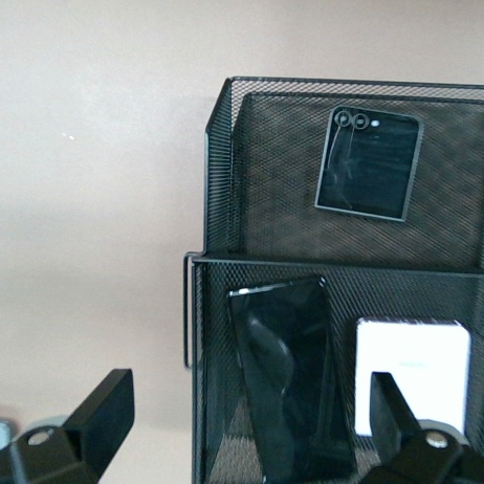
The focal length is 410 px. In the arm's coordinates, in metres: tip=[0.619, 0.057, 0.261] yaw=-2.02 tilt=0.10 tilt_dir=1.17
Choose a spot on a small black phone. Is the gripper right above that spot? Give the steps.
Small black phone: pixel (369, 165)
Spot straight below the gripper: (283, 296)
Gap right in the picture ≈ 0.065 m
Gap up in the picture ≈ 0.093 m
Picture right, in the arm's axes = (cos(yaw), sin(yaw)) = (cos(-2.02), sin(-2.02)) = (-0.434, -0.901)
Picture up, in the arm's axes = (-sin(yaw), cos(yaw)) = (0.901, -0.434)
Move = gap right × picture right + gap up × picture up = 0.065 × (-0.434, -0.901) + 0.093 × (0.901, -0.434) = (0.056, -0.099) m
Target = tip + move = (0.619, 0.057) + (0.056, -0.099) = (0.675, -0.042) m
Length of the move = √(0.056² + (-0.099)²) = 0.114 m
Lined up (within 0.02 m)? 0.114 ≥ 0.02, so no
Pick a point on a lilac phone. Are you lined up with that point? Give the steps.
Lilac phone: pixel (413, 374)
Spot straight below the gripper: (283, 296)
Gap right in the picture ≈ 0.090 m
Gap up in the picture ≈ -0.052 m
Picture right, in the arm's axes = (cos(yaw), sin(yaw)) = (cos(-2.02), sin(-2.02)) = (-0.434, -0.901)
Picture up, in the arm's axes = (-sin(yaw), cos(yaw)) = (0.901, -0.434)
Move = gap right × picture right + gap up × picture up = 0.090 × (-0.434, -0.901) + (-0.052) × (0.901, -0.434) = (-0.086, -0.059) m
Target = tip + move = (0.619, 0.057) + (-0.086, -0.059) = (0.533, -0.002) m
Length of the move = √((-0.086)² + (-0.059)²) = 0.104 m
Lined up (within 0.02 m)? 0.104 ≥ 0.02, so no
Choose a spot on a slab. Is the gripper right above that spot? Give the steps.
Slab: pixel (285, 383)
Spot straight below the gripper: (283, 296)
Gap right in the picture ≈ 0.001 m
Gap up in the picture ≈ -0.064 m
Picture right, in the arm's axes = (cos(yaw), sin(yaw)) = (cos(-2.02), sin(-2.02)) = (-0.434, -0.901)
Picture up, in the arm's axes = (-sin(yaw), cos(yaw)) = (0.901, -0.434)
Move = gap right × picture right + gap up × picture up = 0.001 × (-0.434, -0.901) + (-0.064) × (0.901, -0.434) = (-0.058, 0.027) m
Target = tip + move = (0.619, 0.057) + (-0.058, 0.027) = (0.561, 0.084) m
Length of the move = √((-0.058)² + 0.027²) = 0.064 m
Lined up (within 0.02 m)? 0.064 ≥ 0.02, so no
